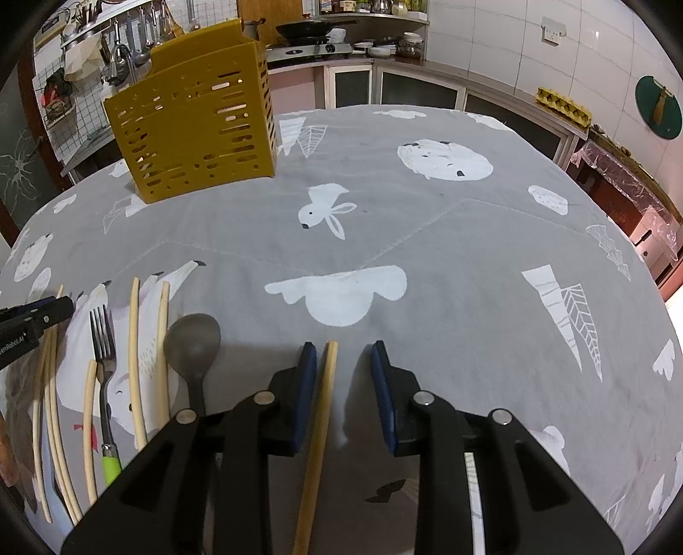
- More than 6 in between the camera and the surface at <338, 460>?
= Nope
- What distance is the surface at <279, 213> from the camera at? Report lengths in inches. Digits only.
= 7.5
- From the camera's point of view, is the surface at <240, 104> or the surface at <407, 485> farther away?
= surface at <240, 104>
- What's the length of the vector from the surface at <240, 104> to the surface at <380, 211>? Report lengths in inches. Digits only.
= 5.8
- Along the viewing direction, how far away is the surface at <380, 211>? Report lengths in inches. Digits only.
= 7.5
